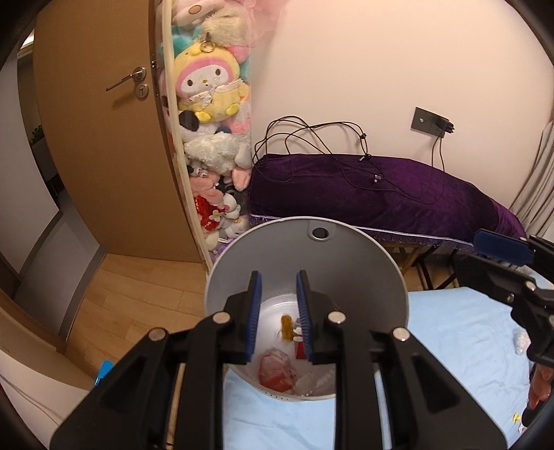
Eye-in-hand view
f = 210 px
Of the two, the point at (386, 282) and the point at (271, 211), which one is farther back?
the point at (271, 211)
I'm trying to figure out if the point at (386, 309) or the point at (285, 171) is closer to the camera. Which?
the point at (386, 309)
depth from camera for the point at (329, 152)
73.2 centimetres
